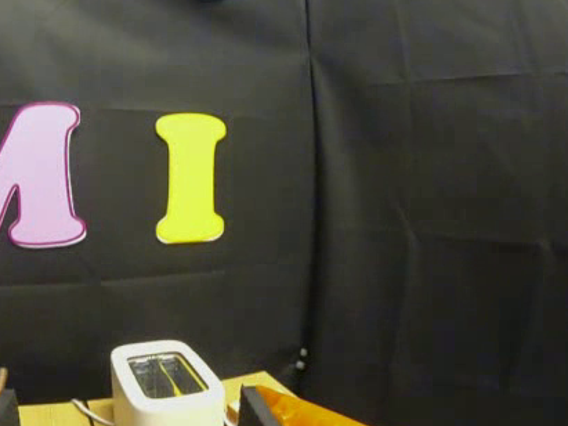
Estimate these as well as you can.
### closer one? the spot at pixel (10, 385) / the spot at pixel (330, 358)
The spot at pixel (10, 385) is in front.

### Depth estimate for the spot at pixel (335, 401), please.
The camera is 44.6 inches from the spot at pixel (335, 401).

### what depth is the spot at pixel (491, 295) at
The depth is 35.3 inches.

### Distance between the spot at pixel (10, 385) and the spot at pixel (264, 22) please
approx 44.2 inches

